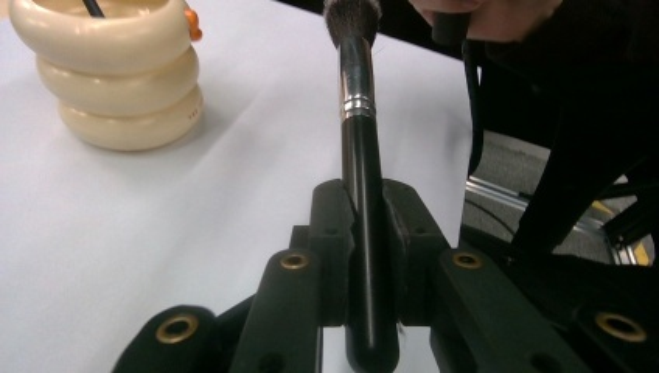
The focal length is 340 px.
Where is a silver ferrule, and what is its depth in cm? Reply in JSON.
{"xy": [355, 66], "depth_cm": 11.8}
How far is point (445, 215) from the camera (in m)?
0.278
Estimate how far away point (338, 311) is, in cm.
7.4
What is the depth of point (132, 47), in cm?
20.4
